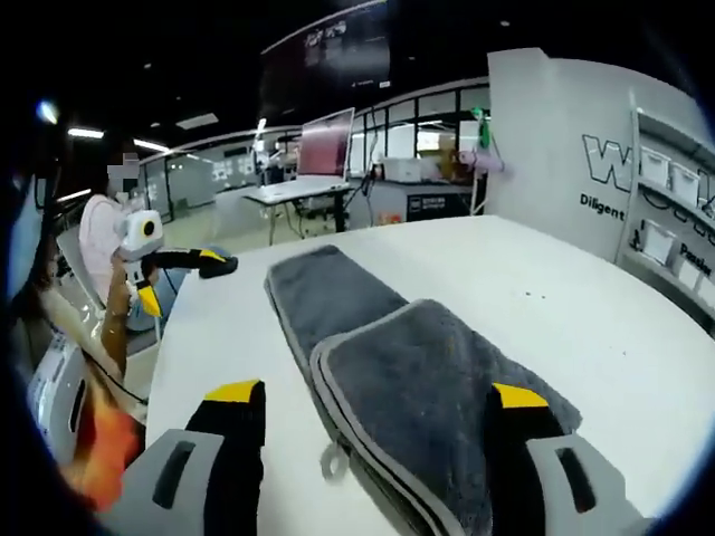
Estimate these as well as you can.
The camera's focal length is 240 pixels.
1. Checking: how far is the table near (537, 278) from the screen near (318, 168)?
a: 1.337 metres b: 0.736 metres c: 2.430 metres d: 4.414 metres
b
2. The spot at pixel (389, 422) and the table near (537, 278): which is further from the camera?
a: the spot at pixel (389, 422) b: the table near (537, 278)
b
3. i need the depth for the spot at pixel (522, 137)
a: 1.828 metres b: 3.949 metres
a
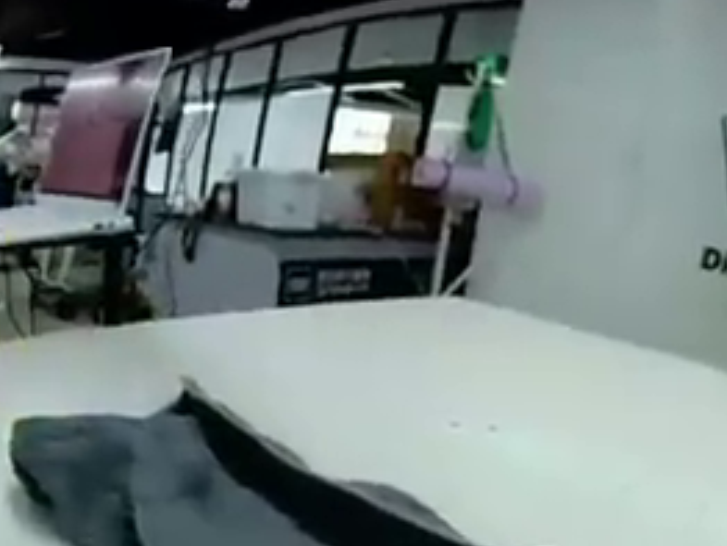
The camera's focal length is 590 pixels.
4. Checking: how far is the spot at pixel (495, 386) from the spot at pixel (470, 292)?
a: 3.653 metres b: 2.477 metres
b
5. The spot at pixel (351, 87) and the spot at pixel (212, 151): which is further from the camera?
a: the spot at pixel (212, 151) b: the spot at pixel (351, 87)
a
6. i need the depth for the spot at pixel (470, 292)
a: 5.990 metres b: 11.636 metres c: 3.084 metres
c
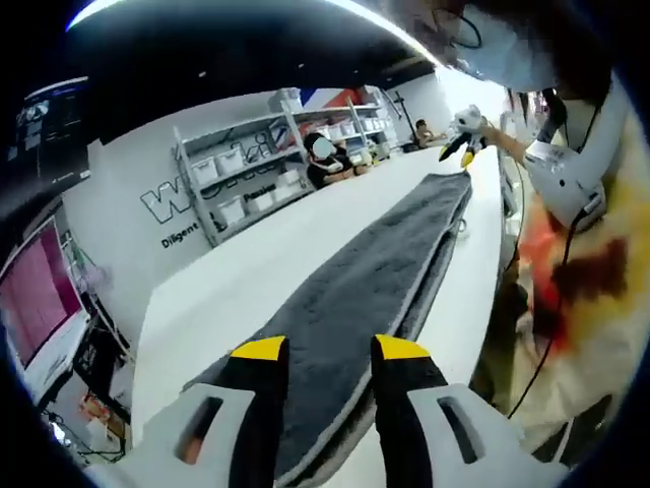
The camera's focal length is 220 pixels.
7. Checking: how far is the long grey quilted towel near (371, 275) from the spot at pixel (417, 103)?
a: 2.951 metres b: 4.414 metres c: 6.602 metres
c
8. The long grey quilted towel near (371, 275) and the spot at pixel (194, 218): which is further from the camera?
a: the spot at pixel (194, 218) b: the long grey quilted towel near (371, 275)
a
9. i need the depth for the spot at pixel (315, 347)
a: 0.365 metres b: 0.259 metres c: 0.184 metres d: 0.131 metres
c
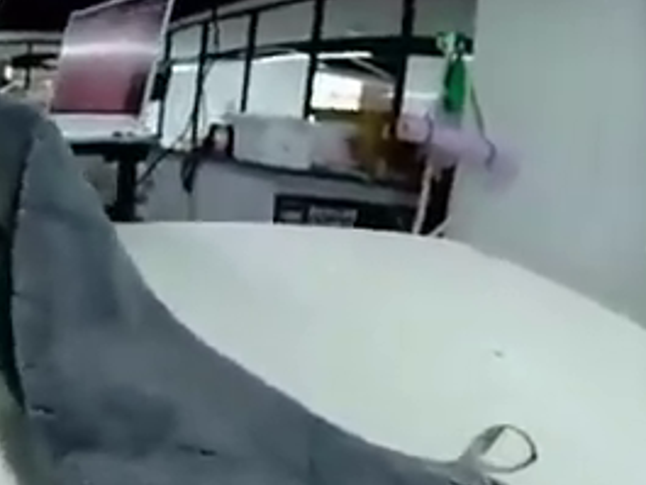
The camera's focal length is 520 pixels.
10. Checking: how far is the spot at pixel (271, 164) from the spot at pixel (527, 32)?
a: 1.625 metres b: 3.240 metres
a
11. i need the depth for the spot at pixel (337, 203)
a: 2.539 metres b: 1.685 metres c: 3.827 metres
a
